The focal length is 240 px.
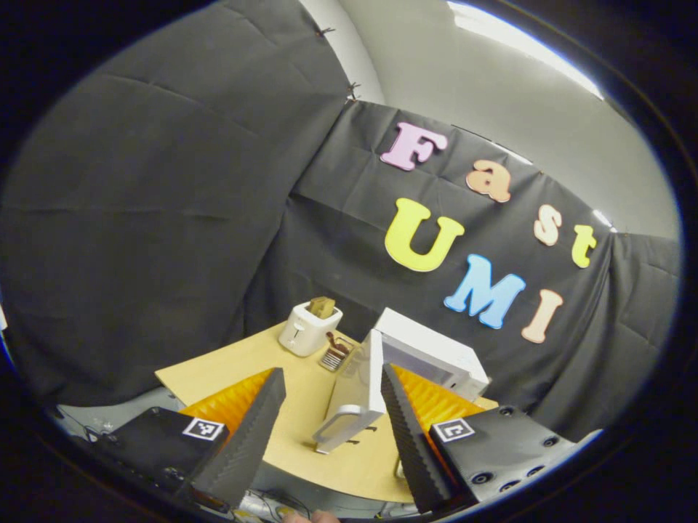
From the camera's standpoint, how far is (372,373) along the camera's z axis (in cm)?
42.9

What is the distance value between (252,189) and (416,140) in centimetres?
91.0

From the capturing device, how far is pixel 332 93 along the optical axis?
912 millimetres

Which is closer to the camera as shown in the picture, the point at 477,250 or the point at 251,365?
the point at 251,365

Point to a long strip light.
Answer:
(526, 46)

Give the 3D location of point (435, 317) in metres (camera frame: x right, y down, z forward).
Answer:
(0.436, 0.315, 1.073)

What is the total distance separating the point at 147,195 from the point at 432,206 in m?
1.186

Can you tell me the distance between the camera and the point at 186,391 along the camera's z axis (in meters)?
0.376

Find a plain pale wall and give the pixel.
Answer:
(495, 110)

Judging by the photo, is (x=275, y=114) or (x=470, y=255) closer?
(x=275, y=114)

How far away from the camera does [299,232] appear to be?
3.746 ft

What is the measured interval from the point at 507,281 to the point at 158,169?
1533 mm

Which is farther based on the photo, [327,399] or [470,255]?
[470,255]

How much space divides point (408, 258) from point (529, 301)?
2.388 feet

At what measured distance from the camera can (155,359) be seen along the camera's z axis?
2.241 feet

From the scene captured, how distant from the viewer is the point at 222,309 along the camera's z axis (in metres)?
1.012

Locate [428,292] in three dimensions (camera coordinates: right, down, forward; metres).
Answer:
(0.389, 0.168, 1.078)

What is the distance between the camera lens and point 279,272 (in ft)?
3.758

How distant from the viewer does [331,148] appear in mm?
1112
